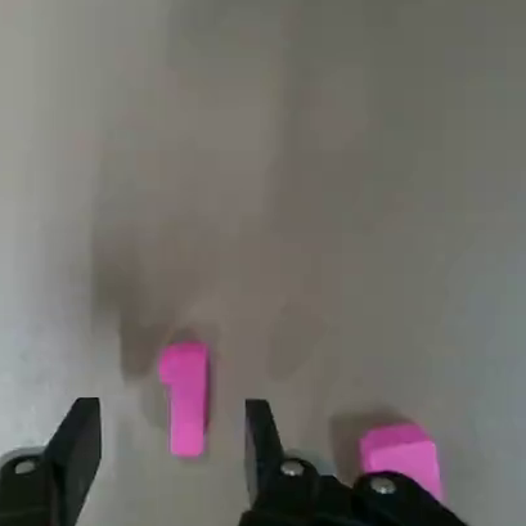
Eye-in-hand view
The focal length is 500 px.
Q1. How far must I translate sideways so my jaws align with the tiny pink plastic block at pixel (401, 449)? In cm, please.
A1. 8 right

